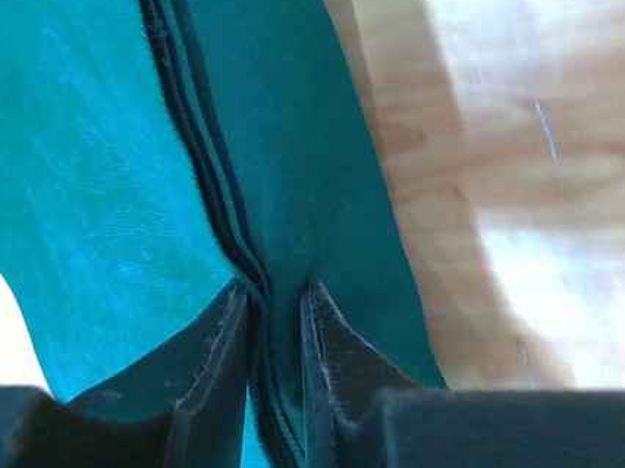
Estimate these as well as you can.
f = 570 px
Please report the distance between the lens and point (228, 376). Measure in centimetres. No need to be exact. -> 10 centimetres
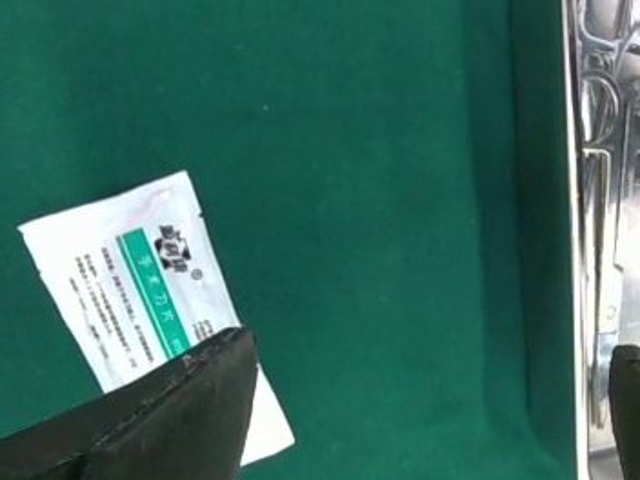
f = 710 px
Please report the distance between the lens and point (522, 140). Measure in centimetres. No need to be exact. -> 23 centimetres
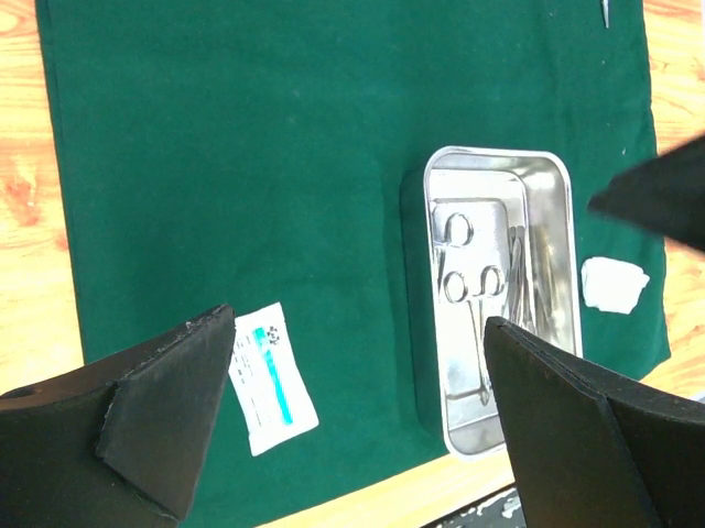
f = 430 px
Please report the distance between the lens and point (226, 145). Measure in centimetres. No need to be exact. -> 28 centimetres
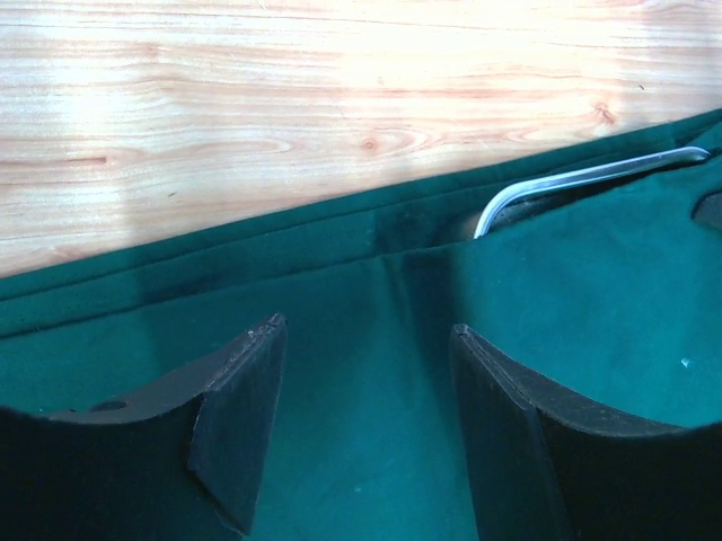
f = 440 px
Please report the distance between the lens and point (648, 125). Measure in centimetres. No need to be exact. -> 26 centimetres
